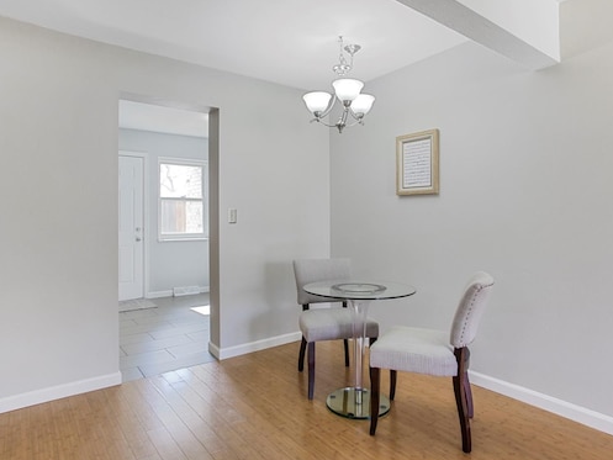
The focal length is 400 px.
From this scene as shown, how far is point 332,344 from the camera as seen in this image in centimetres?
367

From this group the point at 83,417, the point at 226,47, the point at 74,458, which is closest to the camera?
the point at 74,458

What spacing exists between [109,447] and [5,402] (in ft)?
2.94

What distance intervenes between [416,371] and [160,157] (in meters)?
4.97

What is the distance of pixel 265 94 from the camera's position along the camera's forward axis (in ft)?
11.6

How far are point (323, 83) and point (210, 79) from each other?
3.32ft

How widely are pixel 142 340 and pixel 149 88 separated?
2300 millimetres

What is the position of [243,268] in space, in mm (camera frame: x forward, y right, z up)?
(3439, -540, -328)

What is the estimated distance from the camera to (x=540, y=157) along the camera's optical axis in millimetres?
2364

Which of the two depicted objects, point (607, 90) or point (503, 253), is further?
point (503, 253)

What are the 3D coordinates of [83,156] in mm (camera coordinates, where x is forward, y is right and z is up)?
(2686, -1499, 500)

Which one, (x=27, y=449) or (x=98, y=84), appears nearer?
(x=27, y=449)

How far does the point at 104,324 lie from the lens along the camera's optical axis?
2785 millimetres

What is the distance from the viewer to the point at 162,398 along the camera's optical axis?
8.51 ft

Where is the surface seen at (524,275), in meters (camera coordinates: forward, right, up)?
(2.47, 1.38, -0.29)

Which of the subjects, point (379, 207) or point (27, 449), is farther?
point (379, 207)

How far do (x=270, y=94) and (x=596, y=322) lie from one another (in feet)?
9.66

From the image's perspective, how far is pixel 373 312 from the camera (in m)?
3.50

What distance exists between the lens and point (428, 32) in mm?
2581

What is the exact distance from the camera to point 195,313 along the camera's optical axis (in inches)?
190

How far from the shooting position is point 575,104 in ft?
7.19

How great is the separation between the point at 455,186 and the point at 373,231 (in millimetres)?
888

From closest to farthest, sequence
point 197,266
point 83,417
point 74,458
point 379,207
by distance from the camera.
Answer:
point 74,458 < point 83,417 < point 379,207 < point 197,266
